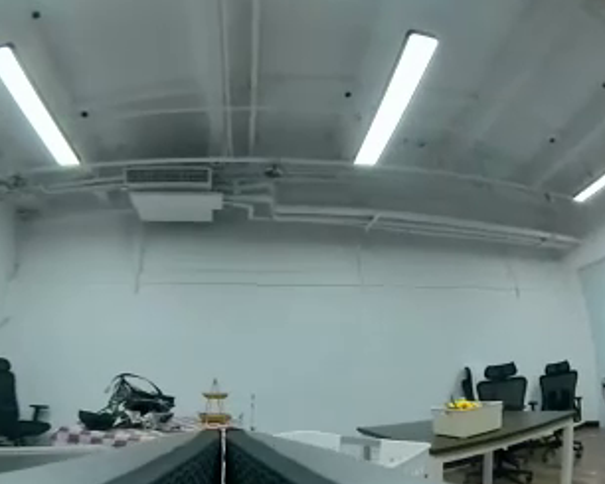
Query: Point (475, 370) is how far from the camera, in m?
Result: about 3.334 m
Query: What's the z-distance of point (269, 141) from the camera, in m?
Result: about 3.324 m
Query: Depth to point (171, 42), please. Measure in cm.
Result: about 198.4 cm
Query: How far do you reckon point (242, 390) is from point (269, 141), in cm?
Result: about 270.0 cm
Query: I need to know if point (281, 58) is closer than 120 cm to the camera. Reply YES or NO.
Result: NO
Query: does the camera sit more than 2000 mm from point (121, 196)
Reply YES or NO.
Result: YES
